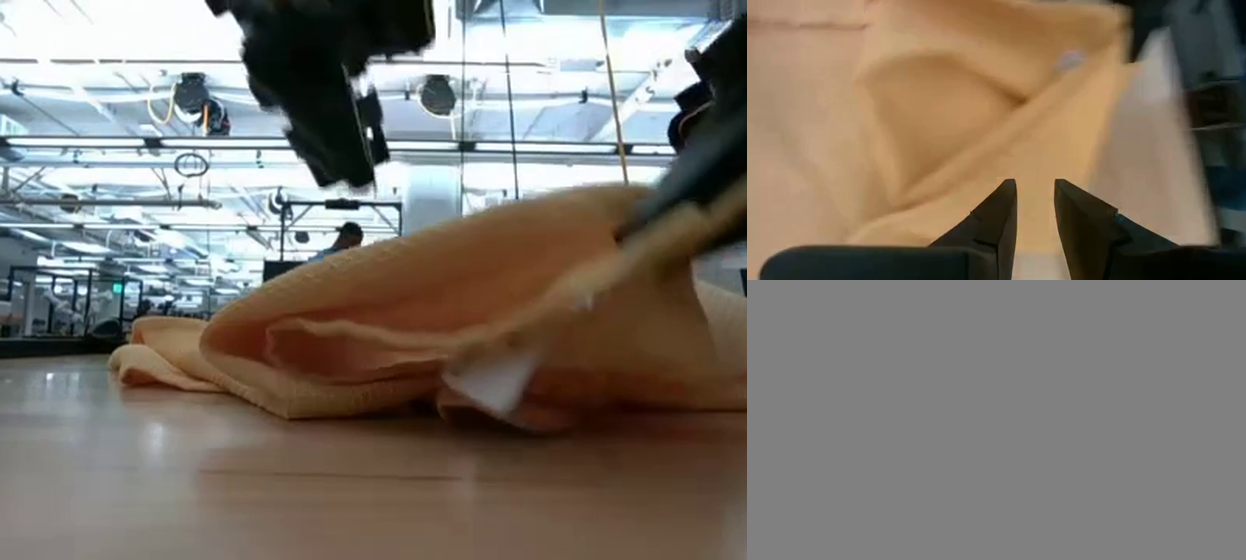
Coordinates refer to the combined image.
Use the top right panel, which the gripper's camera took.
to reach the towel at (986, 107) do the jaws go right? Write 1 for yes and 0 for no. 0
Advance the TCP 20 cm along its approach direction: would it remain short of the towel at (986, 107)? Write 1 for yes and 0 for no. 0
